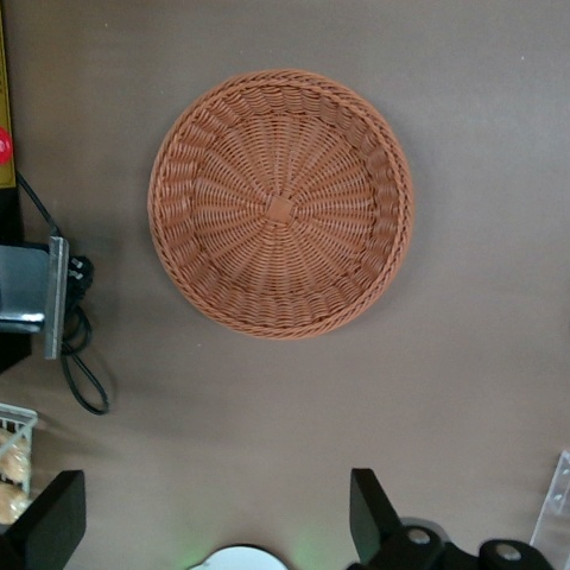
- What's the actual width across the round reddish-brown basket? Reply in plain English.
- Maybe 29 cm.
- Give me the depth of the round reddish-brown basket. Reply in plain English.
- Estimated at 54 cm.
